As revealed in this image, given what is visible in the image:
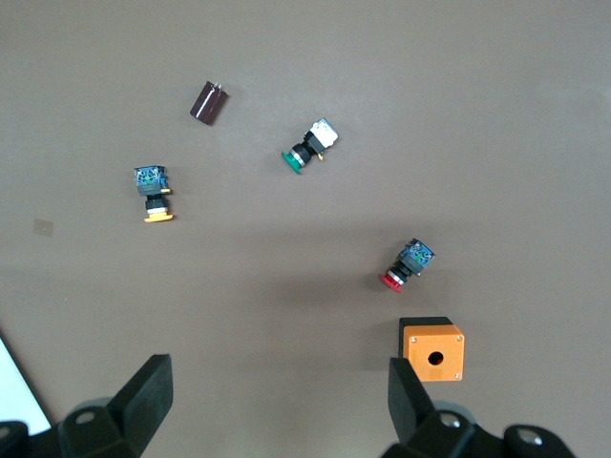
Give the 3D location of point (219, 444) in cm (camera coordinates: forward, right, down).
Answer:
(62.1, -15.1, 36.3)

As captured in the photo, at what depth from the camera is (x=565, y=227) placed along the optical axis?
0.546 metres

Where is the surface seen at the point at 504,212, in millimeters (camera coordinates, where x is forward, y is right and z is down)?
(543, 291, -27)

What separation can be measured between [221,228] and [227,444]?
0.371 m

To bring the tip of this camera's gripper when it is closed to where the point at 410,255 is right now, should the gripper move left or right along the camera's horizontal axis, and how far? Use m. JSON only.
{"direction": "right", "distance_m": 0.159}

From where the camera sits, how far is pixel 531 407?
1.965 feet

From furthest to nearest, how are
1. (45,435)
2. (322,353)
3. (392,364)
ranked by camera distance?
(322,353) > (392,364) > (45,435)

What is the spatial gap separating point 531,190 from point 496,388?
0.322 m

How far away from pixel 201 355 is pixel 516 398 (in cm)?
51.5

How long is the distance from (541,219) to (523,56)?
23.3 centimetres

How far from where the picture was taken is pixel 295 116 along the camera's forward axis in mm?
524

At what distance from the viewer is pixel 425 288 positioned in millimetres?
566

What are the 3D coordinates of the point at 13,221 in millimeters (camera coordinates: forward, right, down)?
(558, -449, -13)

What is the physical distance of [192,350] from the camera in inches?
23.28

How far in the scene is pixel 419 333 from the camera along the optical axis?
0.522 m

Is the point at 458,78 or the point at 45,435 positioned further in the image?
the point at 458,78

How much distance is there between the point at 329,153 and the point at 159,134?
0.247 m

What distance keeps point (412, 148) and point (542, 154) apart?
0.188m

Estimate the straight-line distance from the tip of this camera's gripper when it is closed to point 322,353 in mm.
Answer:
447

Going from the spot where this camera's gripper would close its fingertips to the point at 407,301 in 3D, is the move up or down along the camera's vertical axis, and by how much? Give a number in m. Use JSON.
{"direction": "down", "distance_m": 0.049}

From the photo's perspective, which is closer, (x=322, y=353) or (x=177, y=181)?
(x=177, y=181)

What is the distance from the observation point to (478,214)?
544mm

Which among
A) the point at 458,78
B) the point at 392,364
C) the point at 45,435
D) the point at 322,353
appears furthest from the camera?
the point at 322,353

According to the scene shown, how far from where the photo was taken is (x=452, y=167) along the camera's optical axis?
532mm

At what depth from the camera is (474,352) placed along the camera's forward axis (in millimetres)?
584

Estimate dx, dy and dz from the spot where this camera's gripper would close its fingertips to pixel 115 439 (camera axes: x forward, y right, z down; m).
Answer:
(-0.060, -0.044, 0.000)

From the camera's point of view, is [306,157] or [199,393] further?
[199,393]
